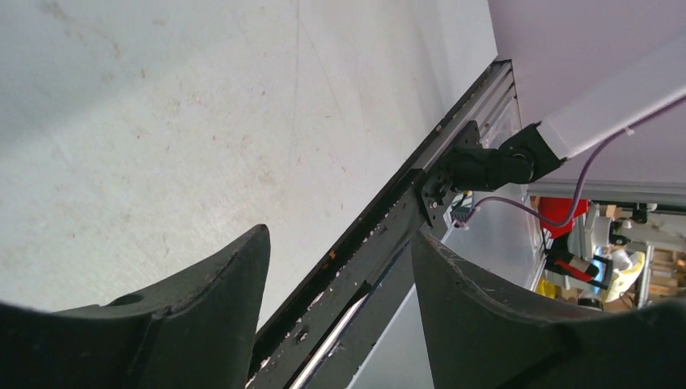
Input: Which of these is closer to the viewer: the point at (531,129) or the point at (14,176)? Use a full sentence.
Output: Between the point at (531,129) and the point at (14,176), the lens is nearest to the point at (14,176).
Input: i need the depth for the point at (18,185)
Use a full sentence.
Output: Relative to the camera, the point at (18,185) sits at a depth of 191 mm.
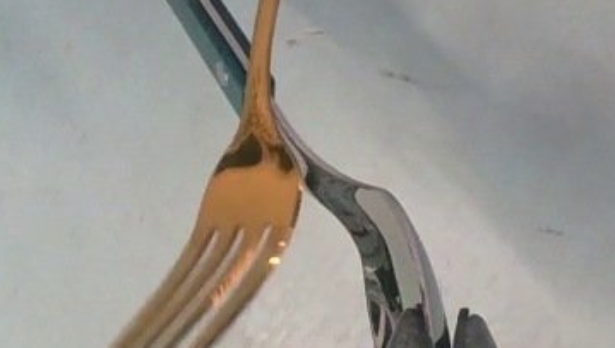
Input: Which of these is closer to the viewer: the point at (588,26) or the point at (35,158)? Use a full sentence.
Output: Between the point at (588,26) and the point at (35,158), the lens is nearest to the point at (588,26).
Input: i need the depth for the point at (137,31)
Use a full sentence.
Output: Relative to the camera, the point at (137,31) sits at a depth of 241 mm.
